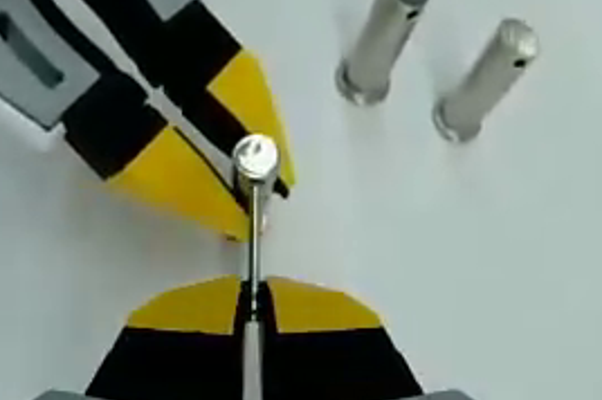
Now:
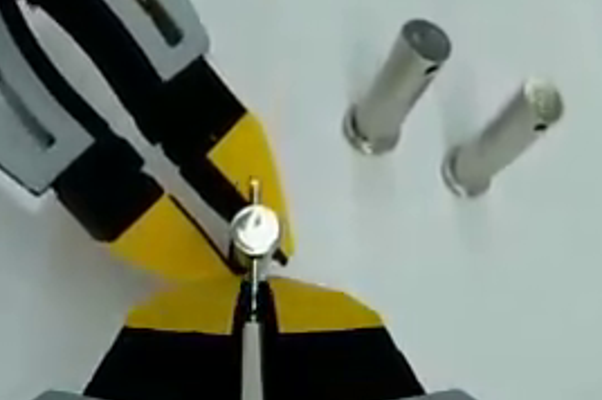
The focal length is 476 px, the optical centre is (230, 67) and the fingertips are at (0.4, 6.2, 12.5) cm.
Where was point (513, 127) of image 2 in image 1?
[495, 66]
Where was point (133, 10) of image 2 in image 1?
out of view
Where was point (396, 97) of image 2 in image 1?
[382, 44]
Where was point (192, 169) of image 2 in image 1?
[192, 108]
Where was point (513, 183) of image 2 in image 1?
[500, 126]
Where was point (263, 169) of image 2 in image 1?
[261, 104]
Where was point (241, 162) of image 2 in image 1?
[239, 96]
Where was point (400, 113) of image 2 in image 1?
[388, 61]
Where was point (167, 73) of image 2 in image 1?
[166, 14]
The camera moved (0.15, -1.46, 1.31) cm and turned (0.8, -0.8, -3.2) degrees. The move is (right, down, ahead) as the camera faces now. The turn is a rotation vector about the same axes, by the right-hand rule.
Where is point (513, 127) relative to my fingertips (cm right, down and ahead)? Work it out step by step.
Same point in image 1: (495, 66)
Lens distortion: too large to triangulate
Depth by eye ≈ 15.1 cm
Right of the camera ≈ 10.4 cm
Down from the camera ≈ 2.2 cm
From the fingertips = (right, down, depth) - fingertips = (10.4, 2.2, 15.1) - (0.4, 6.2, 12.5) = (10.0, -4.0, 2.6) cm
Between the fingers? no
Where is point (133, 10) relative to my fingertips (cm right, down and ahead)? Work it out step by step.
Same point in image 1: out of view, so can't triangulate
Depth by eye ≈ 13.5 cm
Right of the camera = (x - centre x) × depth / focal length = (133 - 230) × 13.5 / 476 = -2.8 cm
Down from the camera = (y - centre y) × depth / focal length = (10 - 67) × 13.5 / 476 = -1.6 cm
From the fingertips = (right, down, depth) - fingertips = (-2.8, -1.6, 13.5) - (0.4, 6.2, 12.5) = (-3.2, -7.8, 1.0) cm
Between the fingers? no
